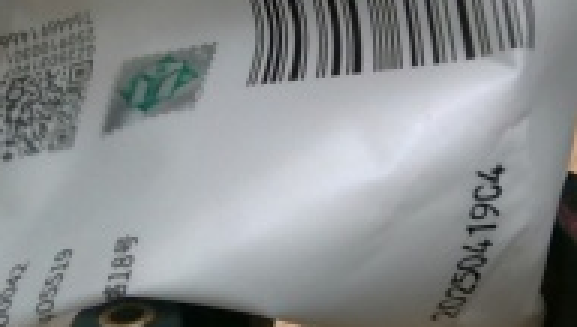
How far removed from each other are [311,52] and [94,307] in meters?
0.037

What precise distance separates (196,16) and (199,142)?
1.5cm

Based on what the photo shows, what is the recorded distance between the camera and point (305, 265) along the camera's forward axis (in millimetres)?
66

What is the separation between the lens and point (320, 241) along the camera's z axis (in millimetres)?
66

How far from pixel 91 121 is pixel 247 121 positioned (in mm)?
22

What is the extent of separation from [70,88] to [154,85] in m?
0.011

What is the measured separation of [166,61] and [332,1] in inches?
0.86

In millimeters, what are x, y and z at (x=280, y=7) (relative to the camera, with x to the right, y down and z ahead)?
(-1, -18, 75)

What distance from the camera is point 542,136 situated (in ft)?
0.218

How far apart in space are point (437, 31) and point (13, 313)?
0.056 meters

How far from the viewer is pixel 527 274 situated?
0.072 m

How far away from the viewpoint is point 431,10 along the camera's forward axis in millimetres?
67

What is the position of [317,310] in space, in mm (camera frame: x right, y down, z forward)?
(3, 16, 68)

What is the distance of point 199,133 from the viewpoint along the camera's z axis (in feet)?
0.249

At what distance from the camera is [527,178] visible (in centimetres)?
6.7

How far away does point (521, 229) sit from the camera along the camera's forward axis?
0.068 meters

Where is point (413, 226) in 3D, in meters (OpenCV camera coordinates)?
(0.013, 0.006, 0.066)

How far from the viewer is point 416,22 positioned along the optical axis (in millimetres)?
68
